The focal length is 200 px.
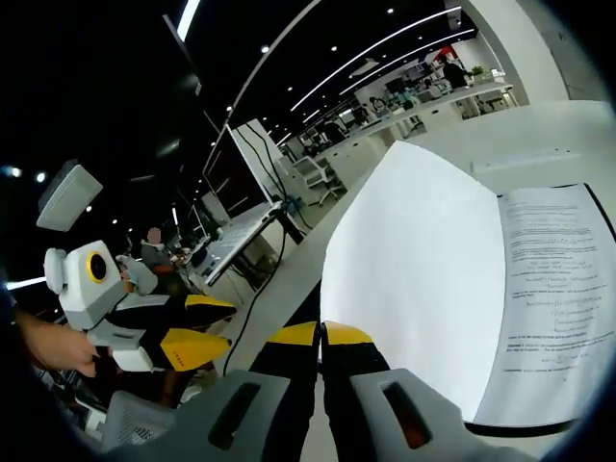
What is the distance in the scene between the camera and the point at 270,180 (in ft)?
13.677

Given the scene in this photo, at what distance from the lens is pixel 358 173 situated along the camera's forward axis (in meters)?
2.630

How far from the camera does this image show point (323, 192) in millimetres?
3340

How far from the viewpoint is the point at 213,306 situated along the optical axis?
0.150m

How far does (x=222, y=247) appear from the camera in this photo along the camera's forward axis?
1.644 feet

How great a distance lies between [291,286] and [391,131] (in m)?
3.174

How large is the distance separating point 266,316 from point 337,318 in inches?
11.43

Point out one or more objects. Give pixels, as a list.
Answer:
- printed page (553, 279)
- blank sheet (414, 279)

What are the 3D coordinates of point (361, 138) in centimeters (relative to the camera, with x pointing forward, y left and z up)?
(237.1, -58.3, 125.7)

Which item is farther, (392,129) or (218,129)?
(392,129)

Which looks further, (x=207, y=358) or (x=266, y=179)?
(x=266, y=179)

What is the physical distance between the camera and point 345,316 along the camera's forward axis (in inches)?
4.76

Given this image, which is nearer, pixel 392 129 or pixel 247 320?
pixel 247 320

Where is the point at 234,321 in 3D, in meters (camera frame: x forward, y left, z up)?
(0.423, 0.194, -0.205)

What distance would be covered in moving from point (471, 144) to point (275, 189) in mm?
4084

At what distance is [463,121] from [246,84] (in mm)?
3420

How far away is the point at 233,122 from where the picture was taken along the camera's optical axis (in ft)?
12.530

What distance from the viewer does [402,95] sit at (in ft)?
13.416
